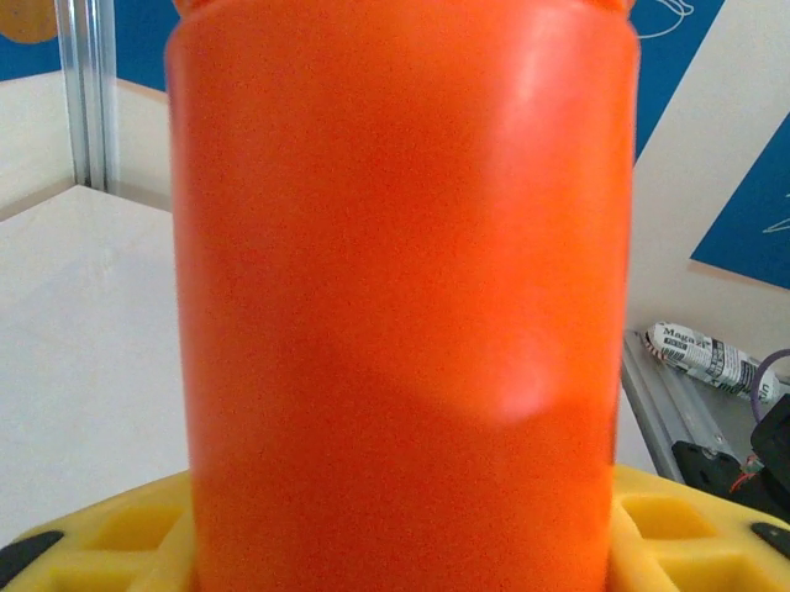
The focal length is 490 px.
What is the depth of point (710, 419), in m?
0.552
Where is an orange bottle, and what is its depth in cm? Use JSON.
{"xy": [401, 172], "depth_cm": 4.6}
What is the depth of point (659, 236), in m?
0.601
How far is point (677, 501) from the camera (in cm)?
6.7
